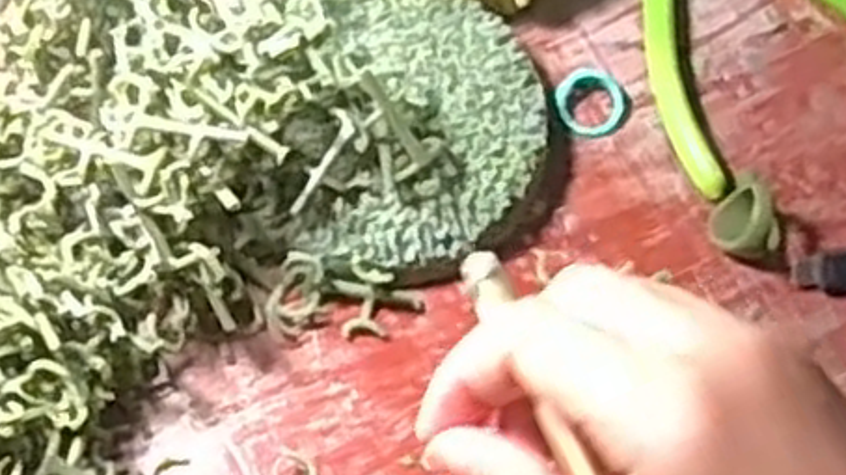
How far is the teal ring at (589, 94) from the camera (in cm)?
40.4
